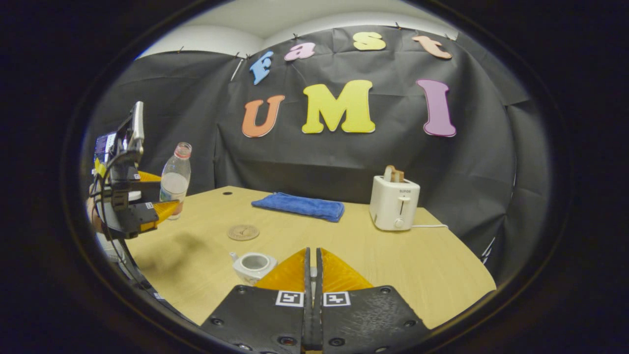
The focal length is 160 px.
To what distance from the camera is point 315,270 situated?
0.098 metres

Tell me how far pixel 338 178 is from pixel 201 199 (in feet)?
2.206

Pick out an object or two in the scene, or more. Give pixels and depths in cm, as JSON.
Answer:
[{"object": "wooden table", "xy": [417, 275], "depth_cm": 20.6}, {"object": "toaster", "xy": [394, 202], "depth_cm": 39.0}]

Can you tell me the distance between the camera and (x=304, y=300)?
6.0 centimetres

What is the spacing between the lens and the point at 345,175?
65.5 cm

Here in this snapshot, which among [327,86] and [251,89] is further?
[251,89]

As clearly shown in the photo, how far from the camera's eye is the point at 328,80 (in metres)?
0.634

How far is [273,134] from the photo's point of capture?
0.770m

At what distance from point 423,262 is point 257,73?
4.731 feet

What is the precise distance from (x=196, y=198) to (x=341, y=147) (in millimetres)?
754

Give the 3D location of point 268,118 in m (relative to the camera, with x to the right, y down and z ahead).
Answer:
(-0.264, -0.392, 0.786)

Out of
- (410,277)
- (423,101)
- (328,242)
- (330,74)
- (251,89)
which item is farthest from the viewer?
(251,89)

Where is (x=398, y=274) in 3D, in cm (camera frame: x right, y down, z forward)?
(15.9, 20.6, 22.2)

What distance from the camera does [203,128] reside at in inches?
33.89

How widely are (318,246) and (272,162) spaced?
1.823ft

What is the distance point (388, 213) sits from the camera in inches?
15.78

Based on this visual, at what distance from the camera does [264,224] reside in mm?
450

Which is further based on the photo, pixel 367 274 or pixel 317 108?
pixel 317 108
